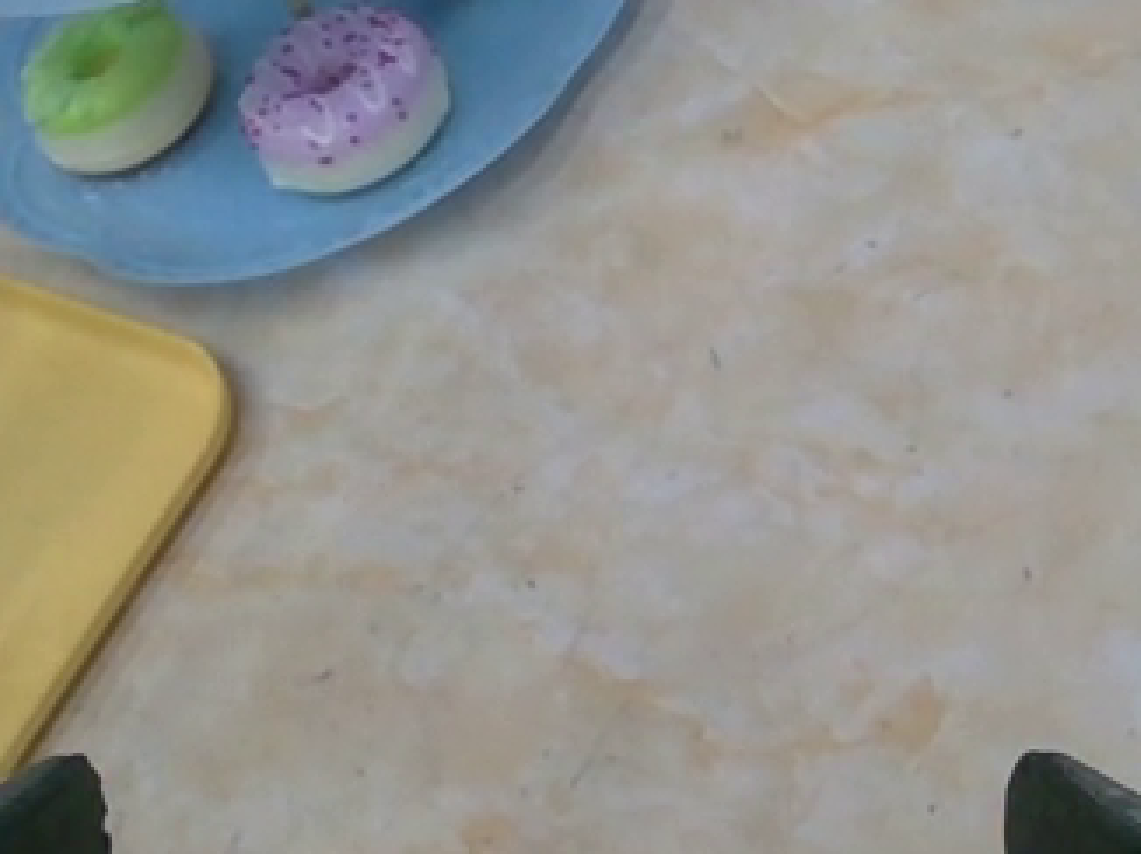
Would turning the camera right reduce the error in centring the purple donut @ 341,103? No.
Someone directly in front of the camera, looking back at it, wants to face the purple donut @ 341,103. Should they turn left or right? Right.
